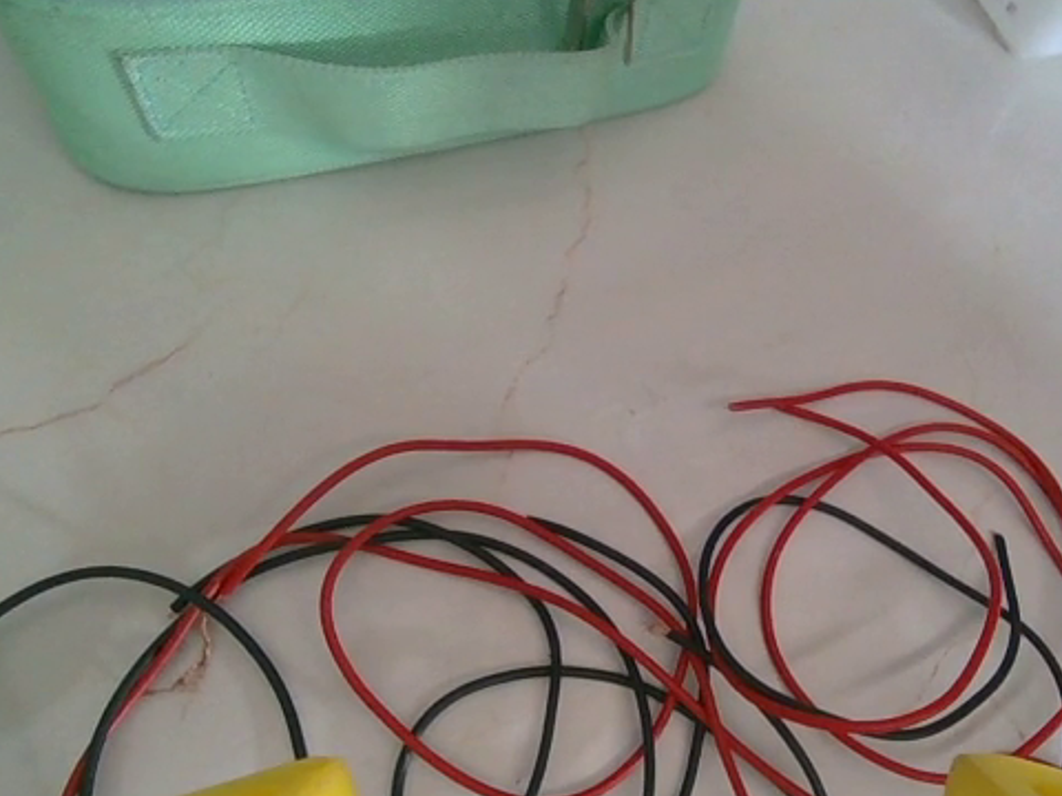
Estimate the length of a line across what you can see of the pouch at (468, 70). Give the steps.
Actual size: about 22.8 cm
Edge pixels: (27, 70), (717, 70)
Size in pixels = 717 - 27 = 690 px
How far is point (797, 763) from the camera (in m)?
0.26
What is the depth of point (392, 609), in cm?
25.7
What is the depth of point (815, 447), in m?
0.30
